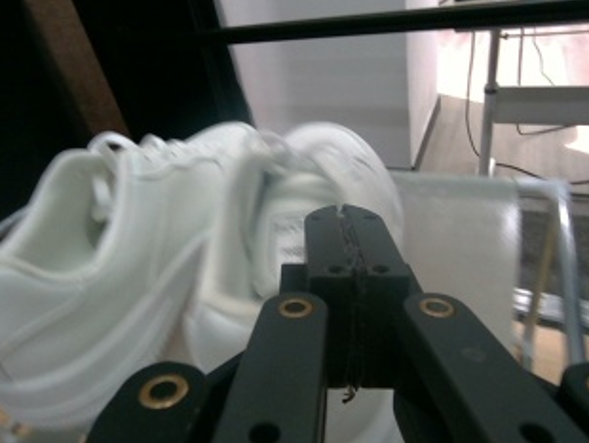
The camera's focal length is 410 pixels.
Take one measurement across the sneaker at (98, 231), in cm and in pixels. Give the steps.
True size ~ 11.8 cm
Edge pixels: (48, 168), (173, 326)
Size in pixels = sqrt((173 - 48)**2 + (326 - 168)**2) = 201 px
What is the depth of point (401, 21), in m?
0.909
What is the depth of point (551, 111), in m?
1.479
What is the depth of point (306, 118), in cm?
180.5
